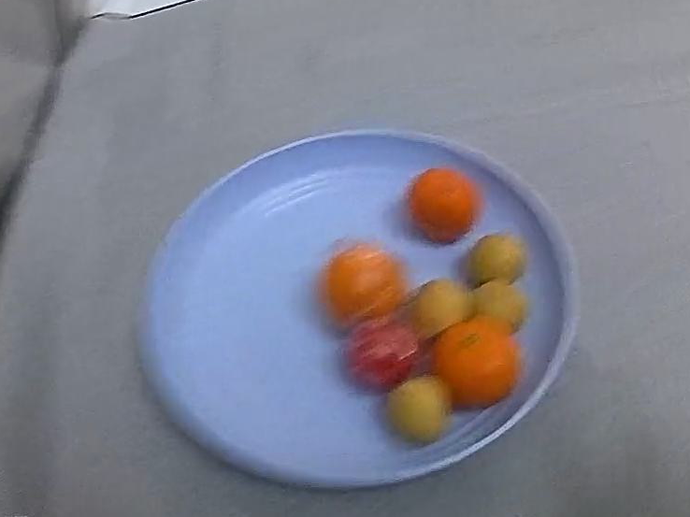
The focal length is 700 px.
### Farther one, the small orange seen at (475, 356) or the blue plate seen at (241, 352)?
The blue plate is the farther one.

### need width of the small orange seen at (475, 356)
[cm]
That'd be about 3.7 centimeters.

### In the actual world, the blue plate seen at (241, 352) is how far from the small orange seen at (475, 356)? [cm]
Looks like 10.9 centimeters.

